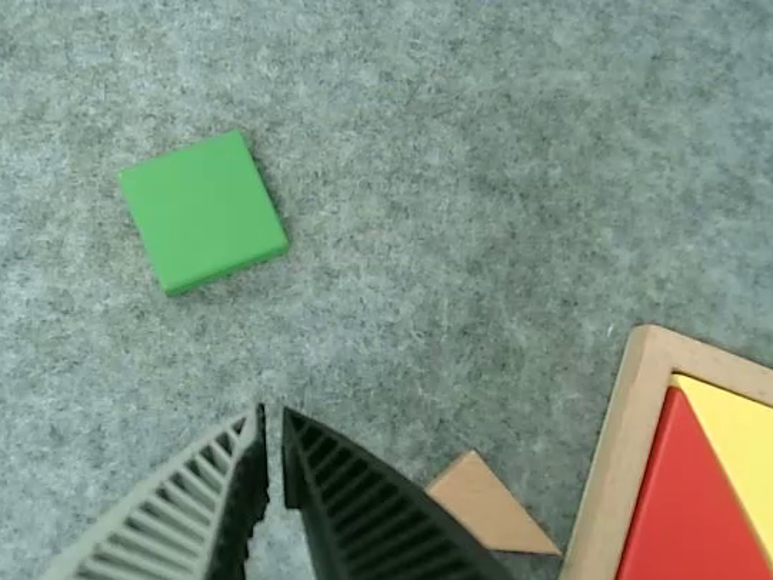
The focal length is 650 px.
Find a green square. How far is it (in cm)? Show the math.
Pixel: (203, 213)
Endpoints: (140, 235), (265, 187)
Size in pixels = sqrt((265 - 140)^2 + (235 - 187)^2) = 134 px
Actual size ≈ 3.6 cm
Depth = focal length * actual size / size in pixels = 650 * 3.6 / 134 = 17.5 cm
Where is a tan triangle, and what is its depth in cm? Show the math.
Pixel: (489, 506)
Endpoints: (447, 468), (532, 553)
Size in pixels = sqrt((532 - 447)^2 + (553 - 468)^2) = 120 px
Actual size ≈ 3.1 cm
Depth = focal length * actual size / size in pixels = 650 * 3.1 / 120 = 16.8 cm
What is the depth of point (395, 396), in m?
0.174
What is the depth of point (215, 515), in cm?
9.6
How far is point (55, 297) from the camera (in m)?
0.175
